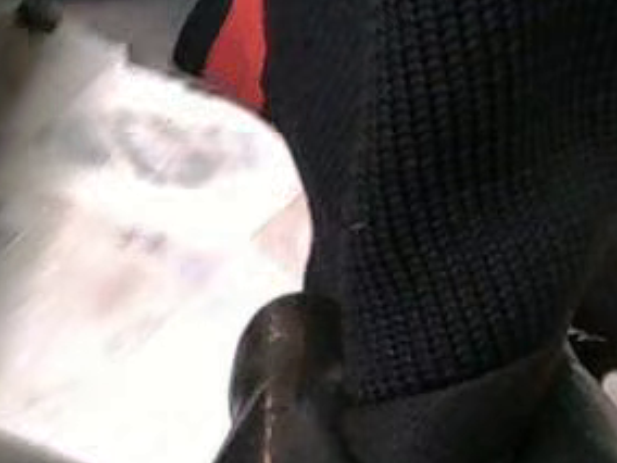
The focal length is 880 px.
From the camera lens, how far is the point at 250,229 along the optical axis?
3.041 ft

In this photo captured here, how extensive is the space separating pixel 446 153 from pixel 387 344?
14mm

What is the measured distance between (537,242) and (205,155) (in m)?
0.937

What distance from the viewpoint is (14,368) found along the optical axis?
37.41 inches

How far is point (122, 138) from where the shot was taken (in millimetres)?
1033

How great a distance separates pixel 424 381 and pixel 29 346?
37.60 inches

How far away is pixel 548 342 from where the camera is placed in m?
0.063

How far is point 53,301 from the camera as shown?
3.178ft

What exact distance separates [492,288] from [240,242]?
34.21 inches

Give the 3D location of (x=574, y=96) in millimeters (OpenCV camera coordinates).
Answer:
(18, -9, 60)

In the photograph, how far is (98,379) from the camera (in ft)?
3.006

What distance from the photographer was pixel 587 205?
0.062m

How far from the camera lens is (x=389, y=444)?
62 millimetres

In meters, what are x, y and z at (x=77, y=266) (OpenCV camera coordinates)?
(-0.259, 0.040, 0.977)

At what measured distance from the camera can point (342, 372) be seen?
6.7 centimetres

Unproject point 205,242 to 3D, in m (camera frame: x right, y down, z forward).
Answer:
(-0.111, 0.013, 0.938)
